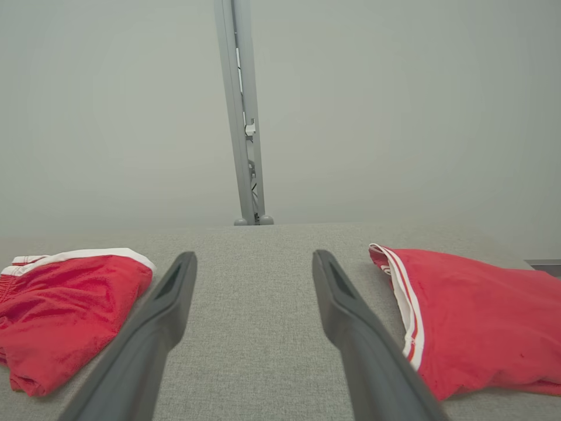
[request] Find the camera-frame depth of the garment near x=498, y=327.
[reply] about 0.254 m
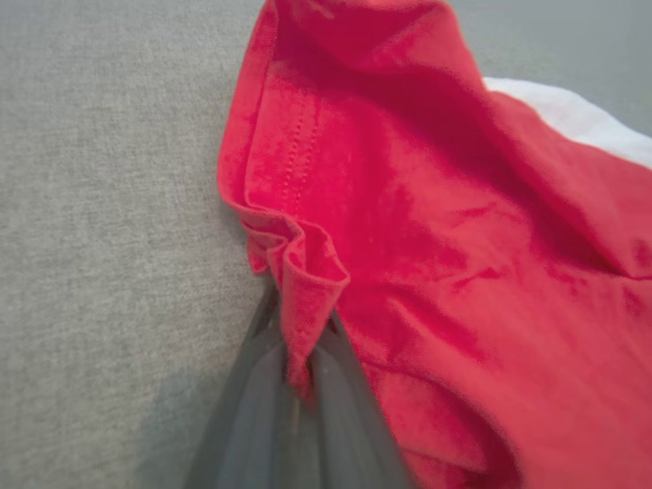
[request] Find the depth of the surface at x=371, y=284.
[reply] about 0.096 m
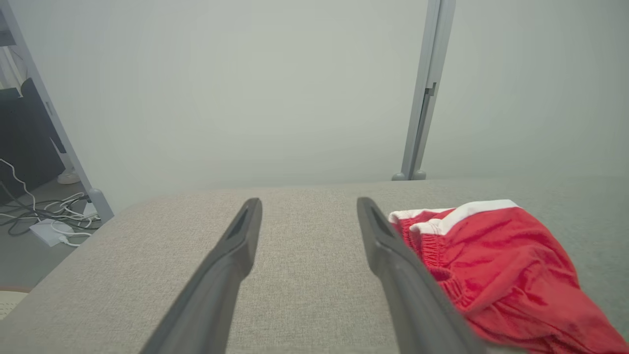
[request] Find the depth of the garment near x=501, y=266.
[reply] about 0.192 m
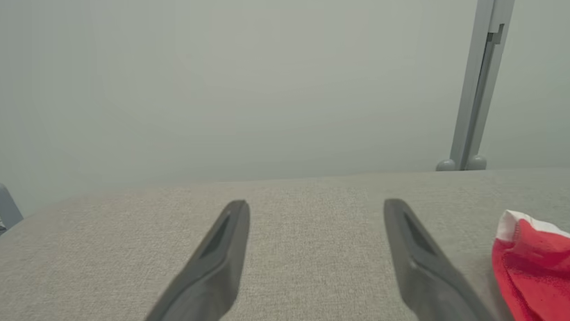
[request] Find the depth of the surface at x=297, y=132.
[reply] about 0.670 m
